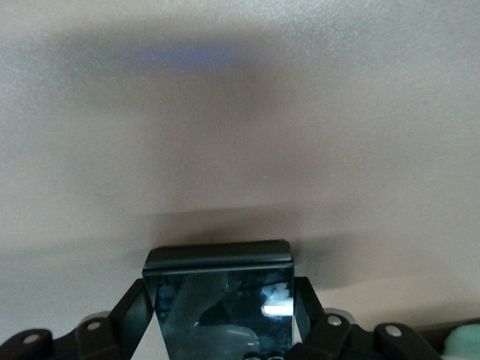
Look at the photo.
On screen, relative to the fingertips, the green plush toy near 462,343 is lower.
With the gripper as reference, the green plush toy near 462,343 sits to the right.
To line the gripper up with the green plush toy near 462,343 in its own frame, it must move 0.032 metres down.
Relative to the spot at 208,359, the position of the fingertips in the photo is higher.
